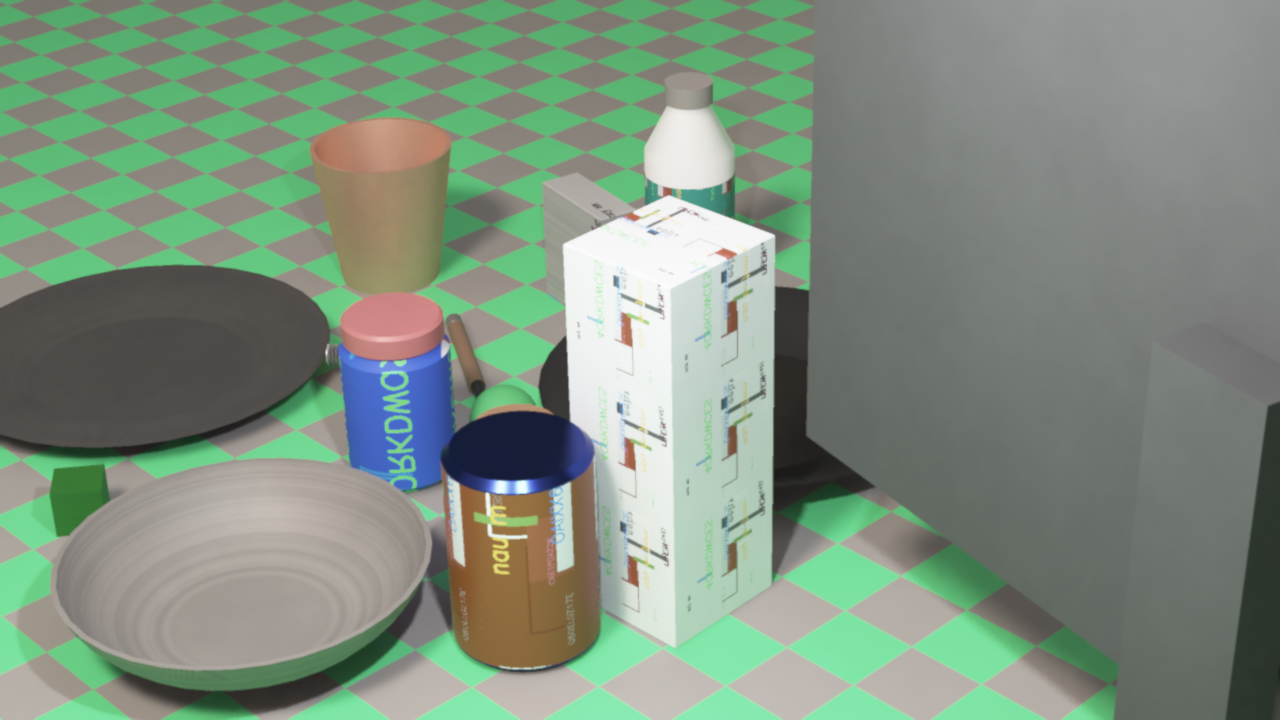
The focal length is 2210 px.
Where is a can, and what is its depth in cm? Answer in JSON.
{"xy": [522, 540], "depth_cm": 104.0}
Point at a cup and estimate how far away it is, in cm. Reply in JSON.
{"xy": [385, 205], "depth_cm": 139.9}
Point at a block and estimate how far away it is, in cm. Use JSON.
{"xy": [77, 495], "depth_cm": 118.6}
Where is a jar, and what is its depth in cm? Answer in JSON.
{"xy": [397, 388], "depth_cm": 119.0}
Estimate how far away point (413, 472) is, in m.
1.217
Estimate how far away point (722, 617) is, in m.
1.118
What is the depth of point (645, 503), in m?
1.070
